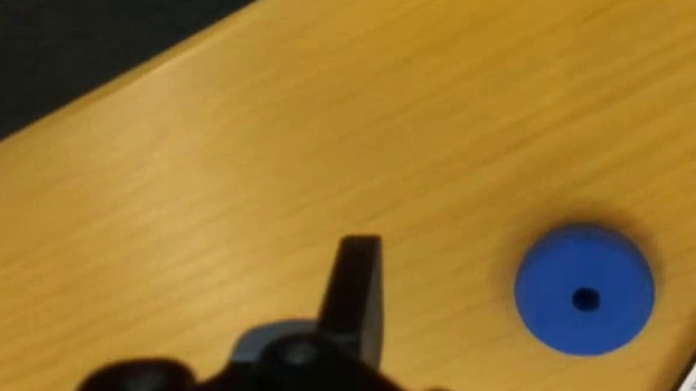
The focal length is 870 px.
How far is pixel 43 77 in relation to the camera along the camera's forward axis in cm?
117.6

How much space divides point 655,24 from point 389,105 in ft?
0.237

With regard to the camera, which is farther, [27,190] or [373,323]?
[27,190]

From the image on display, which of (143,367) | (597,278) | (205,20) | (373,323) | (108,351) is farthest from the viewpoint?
(205,20)

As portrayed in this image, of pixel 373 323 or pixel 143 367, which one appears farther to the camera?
pixel 373 323

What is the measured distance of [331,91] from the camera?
9.18 inches

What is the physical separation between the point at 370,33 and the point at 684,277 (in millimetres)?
110

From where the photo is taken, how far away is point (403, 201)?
242 millimetres

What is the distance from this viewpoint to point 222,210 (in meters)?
0.253

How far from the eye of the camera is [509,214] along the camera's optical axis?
0.778ft

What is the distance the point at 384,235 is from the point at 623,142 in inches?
2.81

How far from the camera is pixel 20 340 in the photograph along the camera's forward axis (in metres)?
0.284

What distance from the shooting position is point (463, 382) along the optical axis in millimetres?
261

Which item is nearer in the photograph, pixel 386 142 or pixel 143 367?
pixel 143 367

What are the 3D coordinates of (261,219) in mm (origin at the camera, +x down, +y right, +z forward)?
(7, -24, 252)

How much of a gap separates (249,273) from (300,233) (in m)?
0.021

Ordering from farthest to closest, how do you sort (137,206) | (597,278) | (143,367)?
(137,206) > (597,278) > (143,367)

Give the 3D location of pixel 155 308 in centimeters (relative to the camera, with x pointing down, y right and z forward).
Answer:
(3.4, -5.7, 27.0)

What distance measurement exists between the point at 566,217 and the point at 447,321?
48 mm

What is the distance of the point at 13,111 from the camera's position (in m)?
1.206

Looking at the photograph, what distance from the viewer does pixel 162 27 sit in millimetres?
1114

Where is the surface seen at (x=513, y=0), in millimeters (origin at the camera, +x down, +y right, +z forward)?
(-50, 42, 214)

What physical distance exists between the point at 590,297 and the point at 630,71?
6.5 cm
